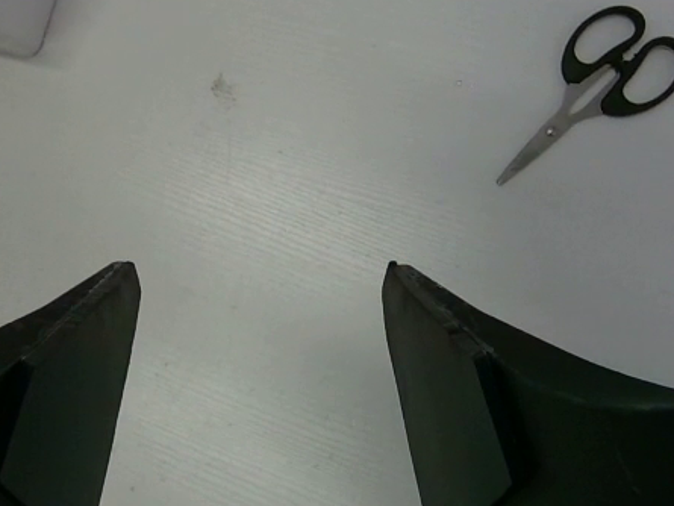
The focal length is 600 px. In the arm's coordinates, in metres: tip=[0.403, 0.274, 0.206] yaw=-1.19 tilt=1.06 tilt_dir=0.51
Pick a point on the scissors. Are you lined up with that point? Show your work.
Scissors: pixel (611, 103)
Where the gripper would land, going straight down: (340, 292)
Offset right in the image ≈ 0.148 m
Offset up in the image ≈ 0.099 m
Image right, in the arm's axes = (cos(yaw), sin(yaw)) = (cos(-1.19), sin(-1.19)) = (0.372, -0.928)
Image up, in the arm's axes = (-sin(yaw), cos(yaw)) = (0.928, 0.372)
Move = offset right × image right + offset up × image up = 0.148 × (0.372, -0.928) + 0.099 × (0.928, 0.372) = (0.147, -0.101) m
New position = tip + move = (0.403, 0.274) + (0.147, -0.101) = (0.550, 0.173) m
Length of the move = √(0.147² + (-0.101)²) = 0.178 m
Lined up (within 0.02 m)? 0.178 ≥ 0.02, so no
